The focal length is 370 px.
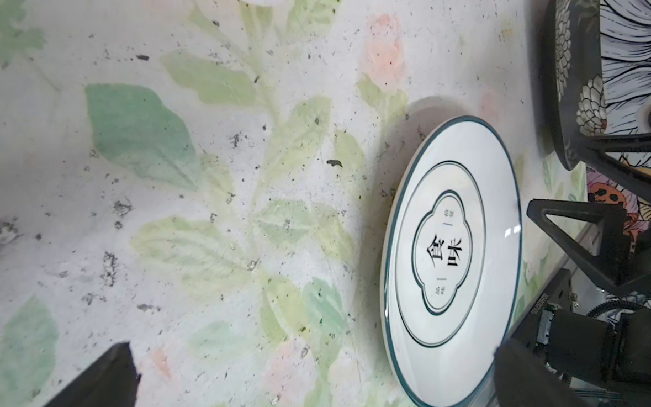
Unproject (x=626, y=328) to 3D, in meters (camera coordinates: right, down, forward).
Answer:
(0.287, 0.108, 0.378)

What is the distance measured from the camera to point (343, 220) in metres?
0.227

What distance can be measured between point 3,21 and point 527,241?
467mm

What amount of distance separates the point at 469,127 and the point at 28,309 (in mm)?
270

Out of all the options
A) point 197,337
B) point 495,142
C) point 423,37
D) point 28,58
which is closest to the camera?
point 28,58

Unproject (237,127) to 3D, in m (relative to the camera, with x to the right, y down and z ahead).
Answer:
(-0.042, -0.034, 0.173)

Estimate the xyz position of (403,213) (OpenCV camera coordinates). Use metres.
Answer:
(0.052, 0.004, 0.255)

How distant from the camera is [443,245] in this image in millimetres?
302

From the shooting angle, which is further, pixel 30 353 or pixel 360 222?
pixel 360 222

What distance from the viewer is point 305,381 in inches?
8.66

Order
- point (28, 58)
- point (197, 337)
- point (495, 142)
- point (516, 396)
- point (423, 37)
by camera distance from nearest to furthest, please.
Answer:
point (516, 396)
point (28, 58)
point (197, 337)
point (423, 37)
point (495, 142)

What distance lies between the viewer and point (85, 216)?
0.136 m

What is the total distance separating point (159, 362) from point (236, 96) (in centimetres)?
11.2

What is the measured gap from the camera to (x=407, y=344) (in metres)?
0.269

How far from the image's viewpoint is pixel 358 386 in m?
0.251

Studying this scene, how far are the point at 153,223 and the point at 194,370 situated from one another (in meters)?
0.066

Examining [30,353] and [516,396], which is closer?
[516,396]

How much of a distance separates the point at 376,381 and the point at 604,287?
0.200m

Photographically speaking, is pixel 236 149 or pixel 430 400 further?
pixel 430 400

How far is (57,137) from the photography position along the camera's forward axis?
0.127 meters

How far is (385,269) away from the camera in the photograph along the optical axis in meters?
0.236

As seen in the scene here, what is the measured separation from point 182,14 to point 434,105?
198mm

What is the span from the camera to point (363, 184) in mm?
236
